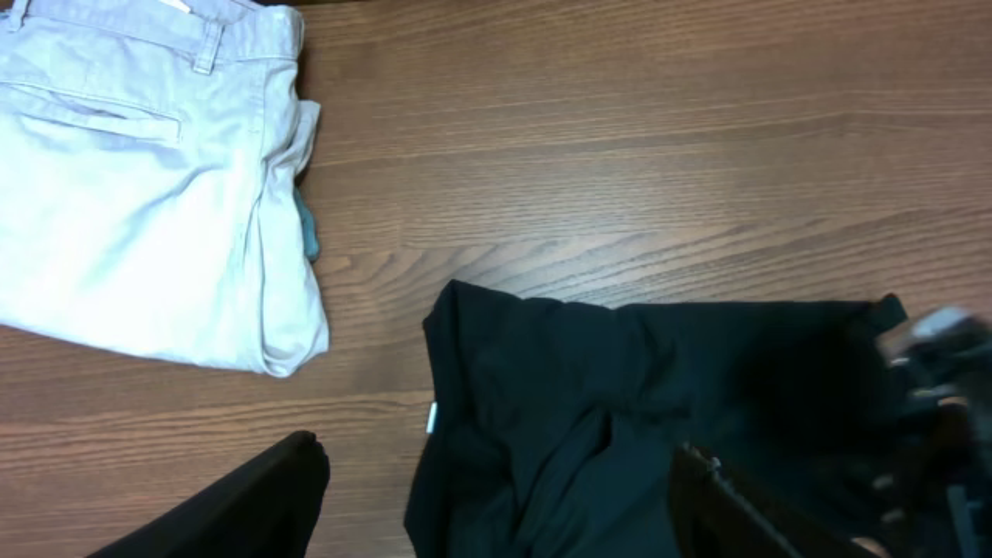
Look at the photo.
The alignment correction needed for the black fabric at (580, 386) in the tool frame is 7.0 centimeters to the right and 19.7 centimeters down.
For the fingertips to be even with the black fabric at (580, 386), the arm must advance 27.4 centimeters.
